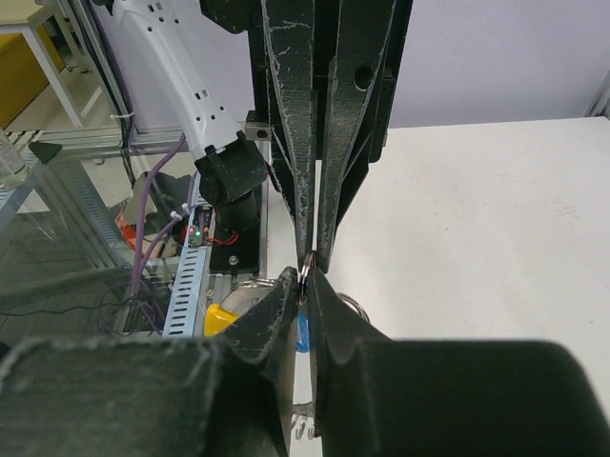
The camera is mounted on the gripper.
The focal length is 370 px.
the surface at 508,360 distance from lens (cm)	3.3
the surface at 506,140 distance from lens (cm)	71.5
the surface at 407,117 distance from lens (cm)	80.9
